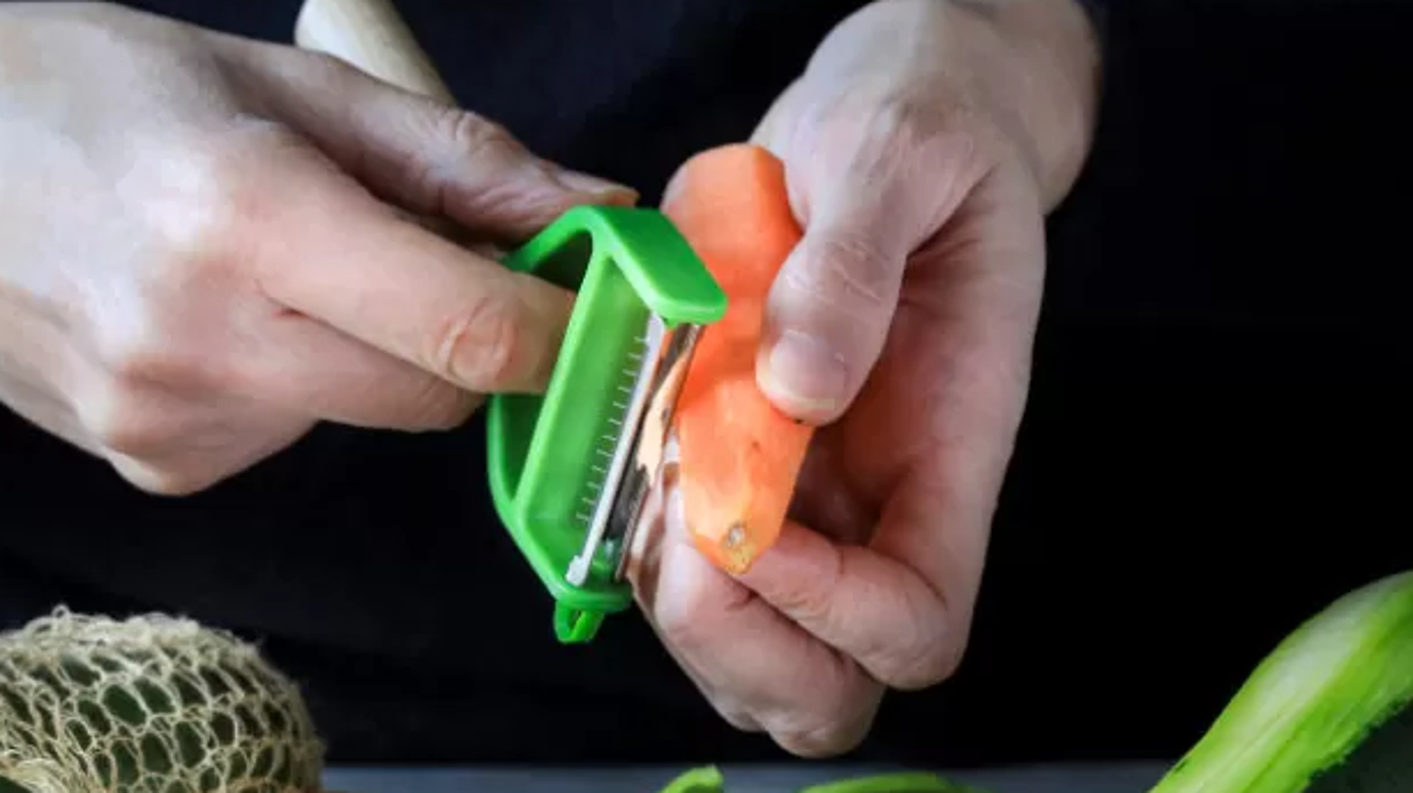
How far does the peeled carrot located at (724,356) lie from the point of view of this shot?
75.2 cm

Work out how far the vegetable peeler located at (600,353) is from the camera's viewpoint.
73.9 cm

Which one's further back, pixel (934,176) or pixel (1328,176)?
pixel (1328,176)

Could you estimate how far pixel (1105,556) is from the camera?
102.5 cm

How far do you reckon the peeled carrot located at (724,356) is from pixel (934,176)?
6.0 cm

